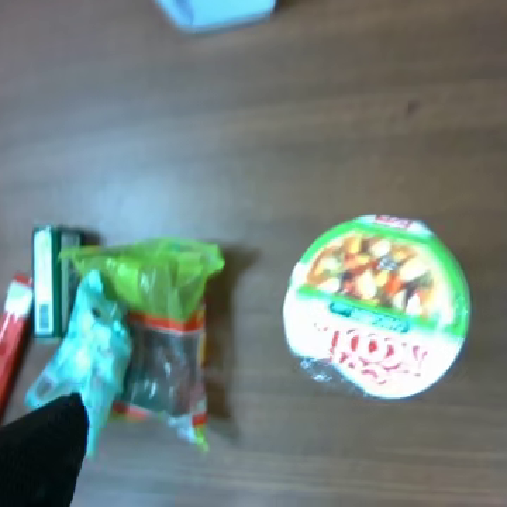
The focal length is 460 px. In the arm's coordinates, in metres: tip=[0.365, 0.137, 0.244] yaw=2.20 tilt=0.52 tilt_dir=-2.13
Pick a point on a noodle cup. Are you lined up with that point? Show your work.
Noodle cup: pixel (378, 303)
Spot straight below the gripper: (364, 332)
Offset right in the picture ≈ 0.007 m
Offset up in the picture ≈ 0.016 m
Picture right, in the arm's axes = (cos(yaw), sin(yaw)) = (cos(2.20), sin(2.20)) = (-0.589, 0.808)
Picture up, in the arm's axes = (-sin(yaw), cos(yaw)) = (-0.808, -0.589)
Move = offset right × picture right + offset up × picture up = 0.007 × (-0.589, 0.808) + 0.016 × (-0.808, -0.589) = (-0.017, -0.004) m
New position = tip + move = (0.365, 0.137) + (-0.017, -0.004) = (0.348, 0.133) m
Distance to move = √((-0.017)² + (-0.004)²) = 0.017 m
Lined up (within 0.02 m)? 0.017 < 0.02, so yes
